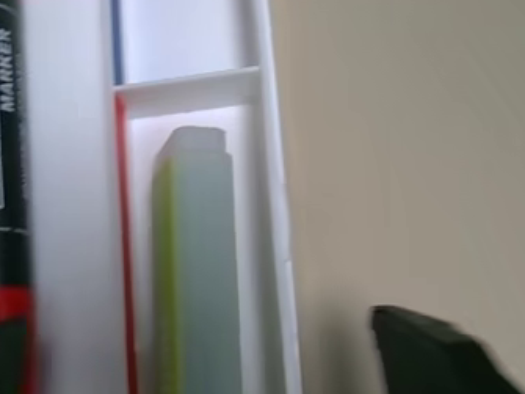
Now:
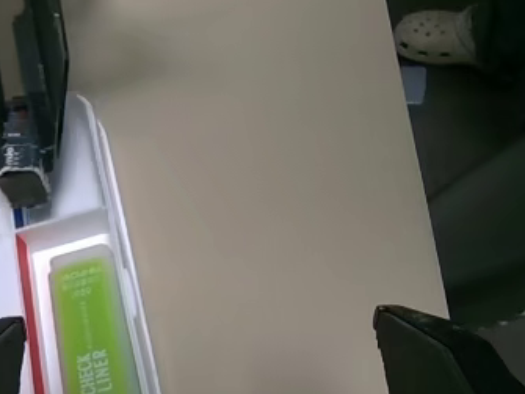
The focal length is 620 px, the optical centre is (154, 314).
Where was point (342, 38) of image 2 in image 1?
out of view
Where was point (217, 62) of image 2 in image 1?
out of view
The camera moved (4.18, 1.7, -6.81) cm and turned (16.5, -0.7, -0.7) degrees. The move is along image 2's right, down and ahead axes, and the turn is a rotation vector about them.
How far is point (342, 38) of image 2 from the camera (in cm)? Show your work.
In image 1: out of view, so can't triangulate
Estimated depth ≈ 25.9 cm
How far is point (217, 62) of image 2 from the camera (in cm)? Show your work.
In image 1: out of view, so can't triangulate
Estimated depth ≈ 26.6 cm
